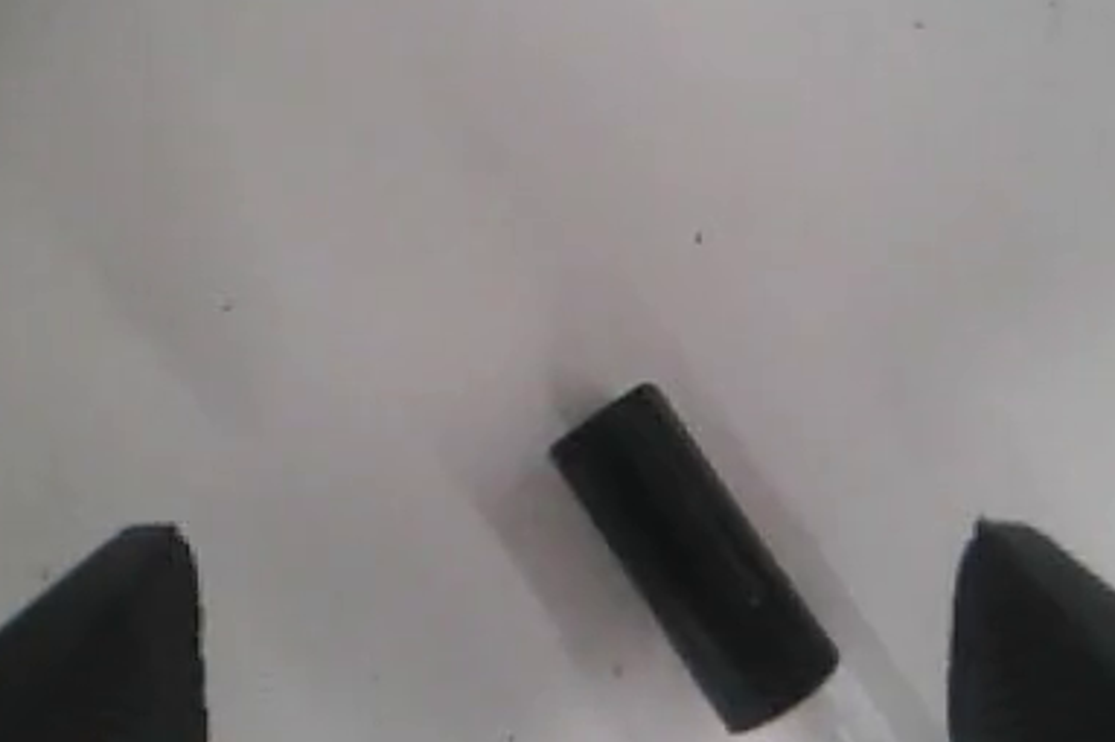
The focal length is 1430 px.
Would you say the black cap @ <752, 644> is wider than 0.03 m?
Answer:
no
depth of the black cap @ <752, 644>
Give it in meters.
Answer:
approx. 0.153 m
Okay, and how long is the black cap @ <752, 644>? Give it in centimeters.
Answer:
approx. 3.7 cm
